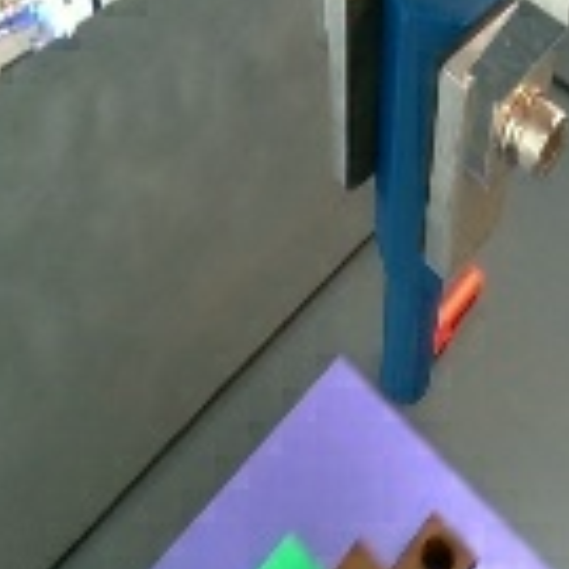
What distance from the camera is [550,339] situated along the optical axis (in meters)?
0.484

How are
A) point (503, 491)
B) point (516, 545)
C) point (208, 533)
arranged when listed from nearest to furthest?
1. point (516, 545)
2. point (208, 533)
3. point (503, 491)

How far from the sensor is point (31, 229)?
1.429ft

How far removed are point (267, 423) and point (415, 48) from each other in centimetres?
36.8

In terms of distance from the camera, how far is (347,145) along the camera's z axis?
0.146 meters

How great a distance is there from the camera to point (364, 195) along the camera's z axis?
0.546 meters

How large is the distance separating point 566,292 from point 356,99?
421 millimetres

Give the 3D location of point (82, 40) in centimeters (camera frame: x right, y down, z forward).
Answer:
(-12.9, -11.9, 45.3)

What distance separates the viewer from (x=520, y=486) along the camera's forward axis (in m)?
0.427

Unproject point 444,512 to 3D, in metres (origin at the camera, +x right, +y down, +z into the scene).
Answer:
(0.093, 0.099, 0.370)

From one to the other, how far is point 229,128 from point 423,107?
0.376 metres

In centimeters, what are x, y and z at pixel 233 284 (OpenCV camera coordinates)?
(-3.5, 0.0, 49.4)

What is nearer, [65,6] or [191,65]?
[191,65]

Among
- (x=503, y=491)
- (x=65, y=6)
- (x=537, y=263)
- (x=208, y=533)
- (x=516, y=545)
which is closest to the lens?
(x=516, y=545)

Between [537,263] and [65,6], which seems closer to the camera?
[537,263]

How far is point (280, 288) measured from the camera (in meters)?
0.511

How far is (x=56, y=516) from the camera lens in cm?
43.6

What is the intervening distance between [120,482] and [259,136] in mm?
210

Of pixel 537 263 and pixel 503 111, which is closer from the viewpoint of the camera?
pixel 503 111

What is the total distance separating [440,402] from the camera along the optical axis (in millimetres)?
467

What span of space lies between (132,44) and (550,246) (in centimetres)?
34.2

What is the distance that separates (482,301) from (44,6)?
0.435m

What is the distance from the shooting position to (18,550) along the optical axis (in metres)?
0.426
